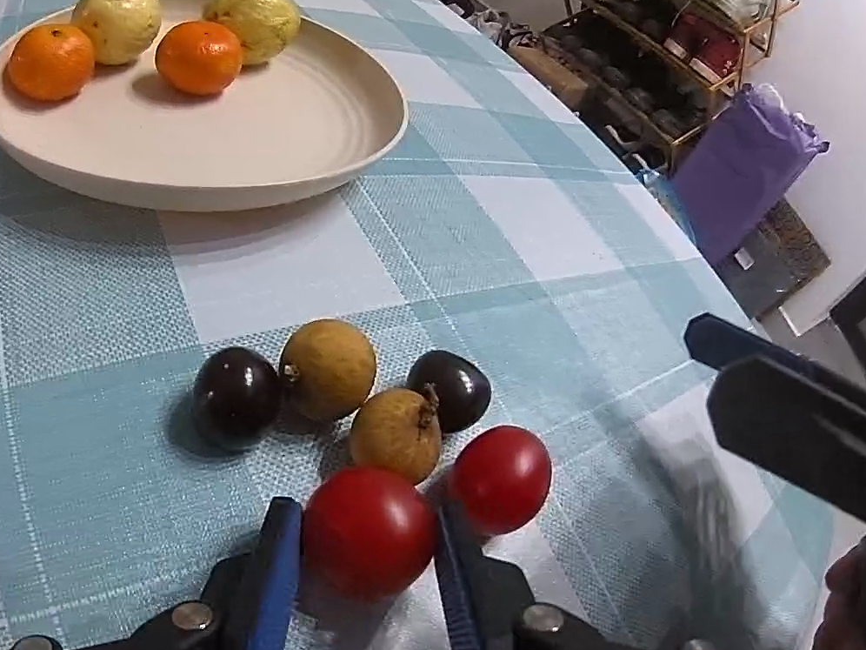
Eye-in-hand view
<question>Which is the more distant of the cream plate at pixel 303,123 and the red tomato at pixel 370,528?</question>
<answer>cream plate</answer>
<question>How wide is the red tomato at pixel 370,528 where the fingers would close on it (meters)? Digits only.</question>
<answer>0.030</answer>
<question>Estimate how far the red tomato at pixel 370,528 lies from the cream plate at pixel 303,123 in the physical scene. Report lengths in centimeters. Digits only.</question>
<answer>19.6</answer>
